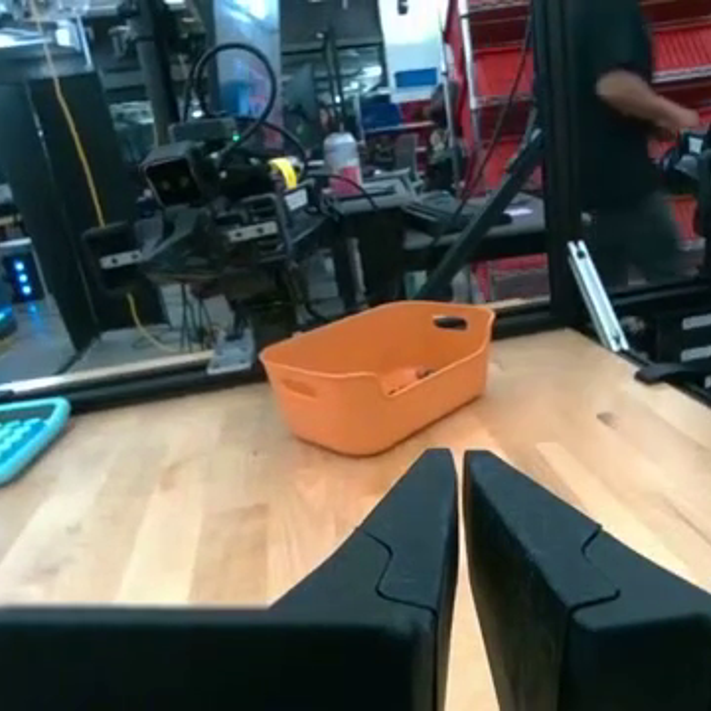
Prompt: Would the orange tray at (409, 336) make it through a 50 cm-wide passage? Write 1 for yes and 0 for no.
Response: 1

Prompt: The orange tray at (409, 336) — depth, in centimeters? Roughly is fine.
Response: 67

